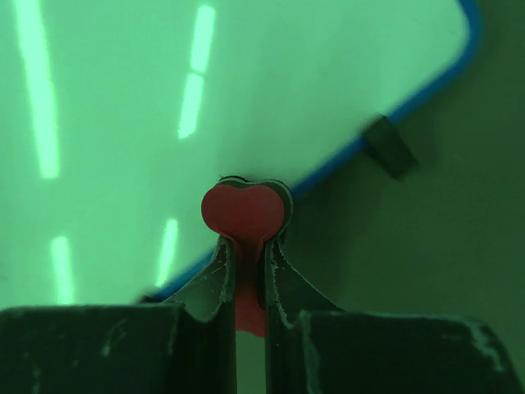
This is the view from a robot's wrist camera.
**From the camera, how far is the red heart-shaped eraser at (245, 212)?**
13.0 cm.

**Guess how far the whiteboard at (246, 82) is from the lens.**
14.9 cm.

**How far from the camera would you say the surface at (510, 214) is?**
15.4 cm.

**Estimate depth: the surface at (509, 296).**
15.0 cm.

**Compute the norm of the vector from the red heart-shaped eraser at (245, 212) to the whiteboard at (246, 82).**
6.3 cm.

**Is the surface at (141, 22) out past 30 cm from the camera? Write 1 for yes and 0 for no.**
0

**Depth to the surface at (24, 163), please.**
16.0 cm.

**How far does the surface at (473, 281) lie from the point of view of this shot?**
15.6 cm.

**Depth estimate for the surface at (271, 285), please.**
9.5 cm.

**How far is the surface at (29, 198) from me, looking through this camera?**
16.7 cm.

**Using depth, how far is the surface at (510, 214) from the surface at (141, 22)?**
19.5 cm.

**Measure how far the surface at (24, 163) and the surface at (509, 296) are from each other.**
24.5 cm.

